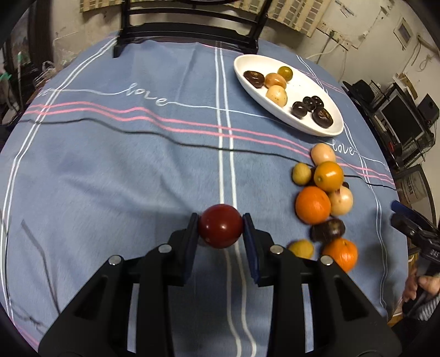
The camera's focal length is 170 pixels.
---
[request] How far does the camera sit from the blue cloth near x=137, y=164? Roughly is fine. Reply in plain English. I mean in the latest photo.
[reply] About 158mm.
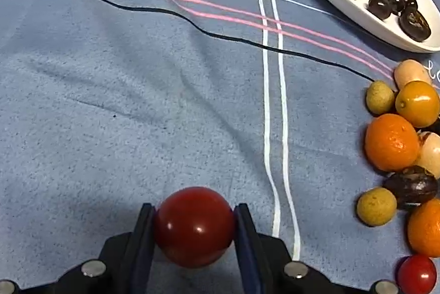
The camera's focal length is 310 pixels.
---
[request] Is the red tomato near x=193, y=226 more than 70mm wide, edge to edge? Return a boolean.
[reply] false
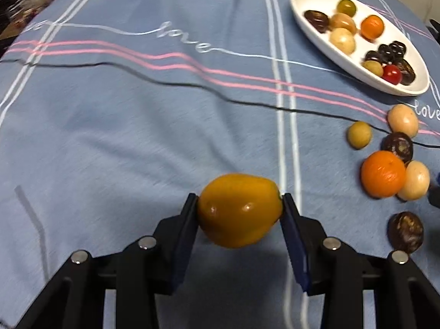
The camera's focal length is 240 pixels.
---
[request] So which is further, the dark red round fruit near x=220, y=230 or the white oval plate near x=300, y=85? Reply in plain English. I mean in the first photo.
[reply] The white oval plate is further away.
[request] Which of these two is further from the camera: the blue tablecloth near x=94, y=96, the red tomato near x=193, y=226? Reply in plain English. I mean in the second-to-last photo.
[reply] The blue tablecloth lies farther out.
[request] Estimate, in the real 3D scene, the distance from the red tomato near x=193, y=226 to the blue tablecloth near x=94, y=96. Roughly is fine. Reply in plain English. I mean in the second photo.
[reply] Looks like 110mm.
